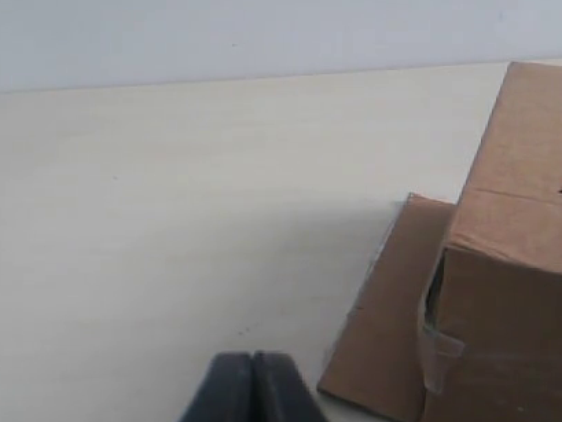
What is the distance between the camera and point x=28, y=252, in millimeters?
approximately 455 mm

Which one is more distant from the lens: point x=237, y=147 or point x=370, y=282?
point x=237, y=147

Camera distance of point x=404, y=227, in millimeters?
approximately 450 mm

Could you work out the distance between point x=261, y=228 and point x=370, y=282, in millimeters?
approximately 94 mm

